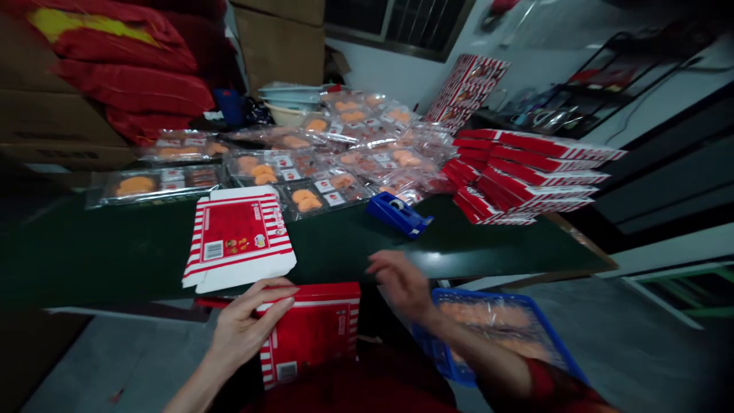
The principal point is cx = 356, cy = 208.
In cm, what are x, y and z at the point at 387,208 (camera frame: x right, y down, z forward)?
(7.0, 0.0, 41.4)

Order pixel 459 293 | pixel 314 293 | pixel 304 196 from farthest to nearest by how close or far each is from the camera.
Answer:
pixel 459 293
pixel 304 196
pixel 314 293

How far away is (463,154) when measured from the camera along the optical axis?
1.698 feet

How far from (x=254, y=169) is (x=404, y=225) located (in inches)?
16.86

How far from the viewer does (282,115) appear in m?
0.742

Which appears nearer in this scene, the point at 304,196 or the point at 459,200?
the point at 304,196

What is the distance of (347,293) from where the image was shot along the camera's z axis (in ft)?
0.785

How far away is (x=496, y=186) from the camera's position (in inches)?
17.04

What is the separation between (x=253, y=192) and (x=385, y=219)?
324mm

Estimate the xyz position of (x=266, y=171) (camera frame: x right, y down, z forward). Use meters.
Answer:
(-0.238, -0.130, 0.483)

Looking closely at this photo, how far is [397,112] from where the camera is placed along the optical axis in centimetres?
68.1

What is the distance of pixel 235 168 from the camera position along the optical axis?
1.592 feet

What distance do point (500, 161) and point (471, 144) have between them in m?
0.110

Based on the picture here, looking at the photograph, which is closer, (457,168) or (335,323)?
(335,323)

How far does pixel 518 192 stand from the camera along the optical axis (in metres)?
0.374

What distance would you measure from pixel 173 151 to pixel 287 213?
0.413 m

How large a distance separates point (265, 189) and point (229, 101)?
600 mm

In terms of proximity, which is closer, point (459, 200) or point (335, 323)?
point (335, 323)

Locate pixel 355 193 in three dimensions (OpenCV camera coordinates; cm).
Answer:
(-0.3, -5.4, 49.1)

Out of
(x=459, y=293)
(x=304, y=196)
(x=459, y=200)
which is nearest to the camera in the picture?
(x=304, y=196)

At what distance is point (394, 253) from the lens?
25.9 centimetres

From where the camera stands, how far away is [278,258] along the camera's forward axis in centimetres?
31.7

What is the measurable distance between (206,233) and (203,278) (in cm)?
10.9
